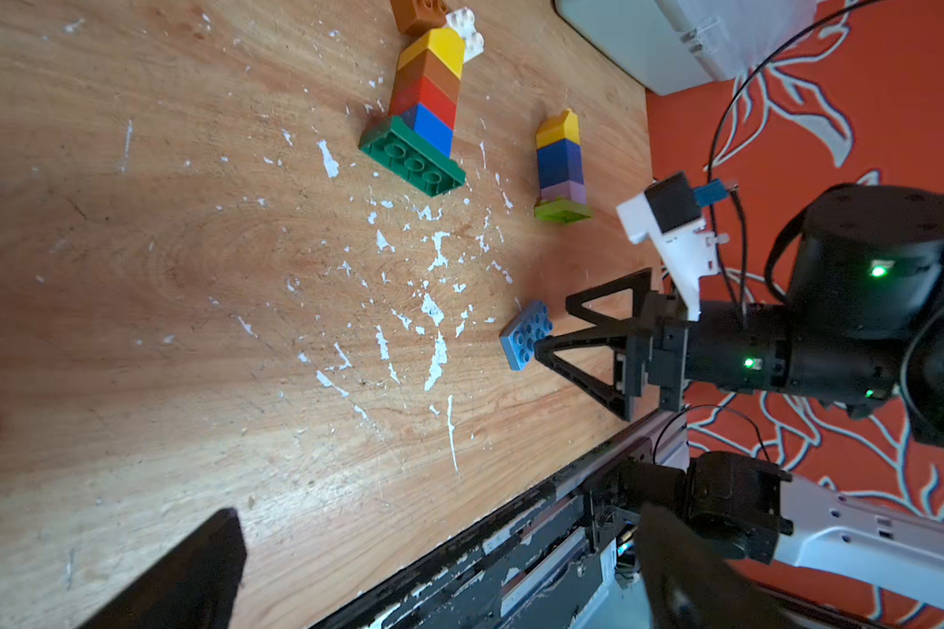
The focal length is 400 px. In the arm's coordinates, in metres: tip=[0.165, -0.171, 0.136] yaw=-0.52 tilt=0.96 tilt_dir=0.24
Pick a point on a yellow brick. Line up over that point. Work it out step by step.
Yellow brick: pixel (439, 40)
Going straight down, the gripper lands at: (242, 446)
Gap right in the image ≈ 0.098 m
Gap up in the image ≈ 0.229 m
Image right, in the arm's axes = (cos(yaw), sin(yaw)) = (cos(-0.52), sin(-0.52)) = (0.868, -0.497)
Image up, in the arm's axes = (-sin(yaw), cos(yaw)) = (0.497, 0.868)
Move = gap right * image right + gap up * image up = 0.098 * (0.868, -0.497) + 0.229 * (0.497, 0.868) = (0.199, 0.150) m
Target = tip + move = (0.165, -0.171) + (0.199, 0.150) = (0.364, -0.021) m
Distance to move = sqrt(0.199^2 + 0.150^2) = 0.249 m
Already lined up (within 0.02 m)? 0.249 >= 0.02, so no
